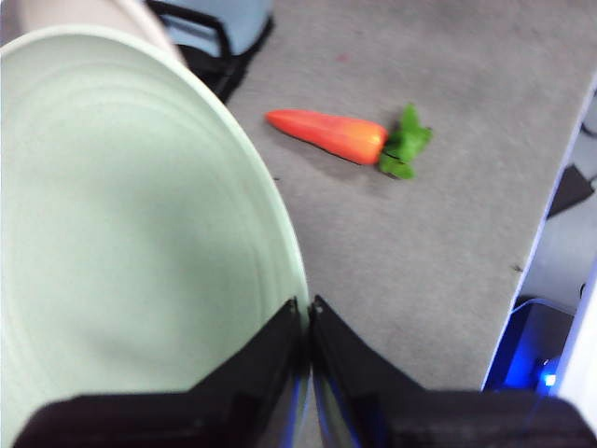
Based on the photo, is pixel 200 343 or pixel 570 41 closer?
pixel 200 343

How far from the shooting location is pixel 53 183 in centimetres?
17.4

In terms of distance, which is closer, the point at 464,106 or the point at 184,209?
the point at 184,209

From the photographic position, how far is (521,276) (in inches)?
14.91

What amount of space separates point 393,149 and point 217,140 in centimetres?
29.7

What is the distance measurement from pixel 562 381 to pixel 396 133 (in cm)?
25.7

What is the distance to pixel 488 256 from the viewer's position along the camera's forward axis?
1.276 feet

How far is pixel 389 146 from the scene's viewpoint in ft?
1.36

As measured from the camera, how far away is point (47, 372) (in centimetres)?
18.6

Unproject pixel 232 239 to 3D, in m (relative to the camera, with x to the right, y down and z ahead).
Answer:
(-0.027, 0.005, 0.155)

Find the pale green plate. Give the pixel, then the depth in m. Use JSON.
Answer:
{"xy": [140, 233], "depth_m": 0.171}

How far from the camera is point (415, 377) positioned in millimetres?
371

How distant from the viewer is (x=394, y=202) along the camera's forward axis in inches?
16.67

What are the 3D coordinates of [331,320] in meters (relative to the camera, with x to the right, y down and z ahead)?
(0.007, 0.025, 0.111)

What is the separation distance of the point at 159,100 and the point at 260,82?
0.37m

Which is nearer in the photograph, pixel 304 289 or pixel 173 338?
pixel 304 289

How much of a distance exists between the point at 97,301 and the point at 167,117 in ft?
0.28

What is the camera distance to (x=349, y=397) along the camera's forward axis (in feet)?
0.24
